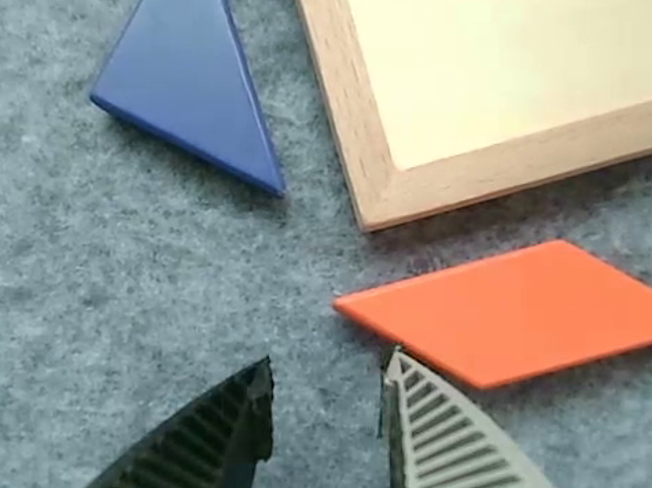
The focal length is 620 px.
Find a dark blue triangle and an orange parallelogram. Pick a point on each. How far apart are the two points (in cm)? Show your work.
Dark blue triangle: at (175, 76), depth ≈ 13.0 cm
Orange parallelogram: at (538, 309), depth ≈ 12.3 cm
Offset across the image ≈ 8.8 cm
Depth offset = 13.0 − 12.3 = 0.7 cm
Total distance = √(offset across the image² + depth offset²) = √(8.8² + 0.7²) = 8.8 cm
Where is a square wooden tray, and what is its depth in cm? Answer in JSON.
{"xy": [483, 78], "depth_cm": 13.4}
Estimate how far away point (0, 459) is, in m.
0.135
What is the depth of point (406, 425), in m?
0.101
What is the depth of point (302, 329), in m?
0.134
